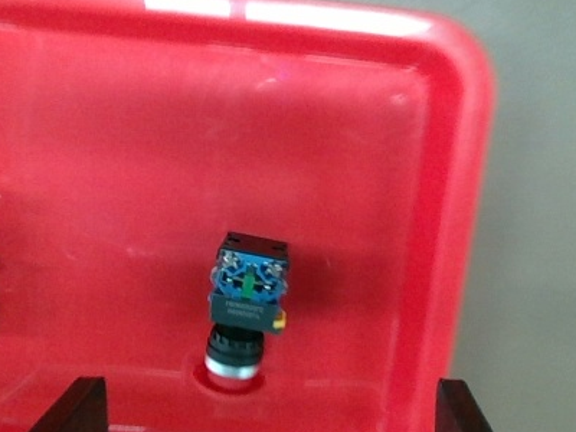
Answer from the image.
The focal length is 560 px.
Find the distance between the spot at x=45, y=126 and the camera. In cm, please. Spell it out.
Twenty-eight centimetres.
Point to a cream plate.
Not in frame.
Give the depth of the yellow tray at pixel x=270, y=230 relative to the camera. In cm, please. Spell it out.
Not in this picture.
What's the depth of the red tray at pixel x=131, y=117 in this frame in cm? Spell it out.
Twenty-eight centimetres.
